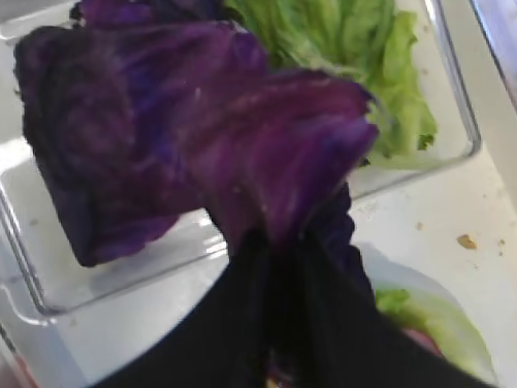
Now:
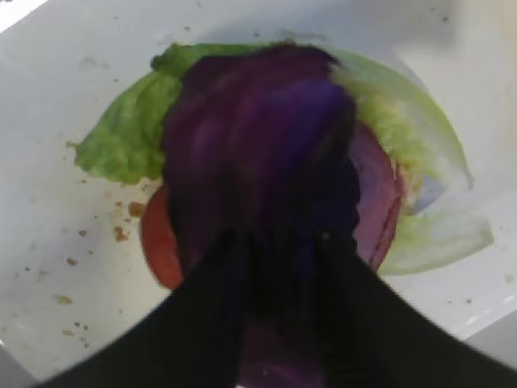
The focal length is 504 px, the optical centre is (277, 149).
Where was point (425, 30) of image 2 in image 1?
[463, 273]
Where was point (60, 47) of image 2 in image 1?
hidden
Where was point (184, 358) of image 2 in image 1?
on the gripper
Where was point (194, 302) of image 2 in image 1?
on the gripper
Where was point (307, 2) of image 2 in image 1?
[392, 251]
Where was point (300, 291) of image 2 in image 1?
moved
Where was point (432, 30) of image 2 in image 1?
[468, 273]
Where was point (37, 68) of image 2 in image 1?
hidden
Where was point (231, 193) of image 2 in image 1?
moved
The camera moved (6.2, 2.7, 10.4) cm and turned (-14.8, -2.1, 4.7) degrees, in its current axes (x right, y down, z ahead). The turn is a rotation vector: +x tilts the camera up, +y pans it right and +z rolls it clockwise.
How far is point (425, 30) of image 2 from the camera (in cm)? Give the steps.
In image 1: (463, 273)
Lens distortion: small
Corrected for the turn = (463, 273) rotated by (14.8, 2.1, -4.7) degrees = (483, 125)
Disparity in y = 125 - 30 = 95 px
Pixels from centre = 125 - 149 = -24 px
Depth = (focal length * move down - pixels from centre * move ahead) / disparity = (504 * 2.7 - (-24) * 10.4) / 95 = (1360.8 - (-249.6)) / 95 = 1610.4 / 95 = 17.0 cm
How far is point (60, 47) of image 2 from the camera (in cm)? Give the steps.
In image 1: hidden, so can't triangulate
Depth by eye ≈ 16.0 cm
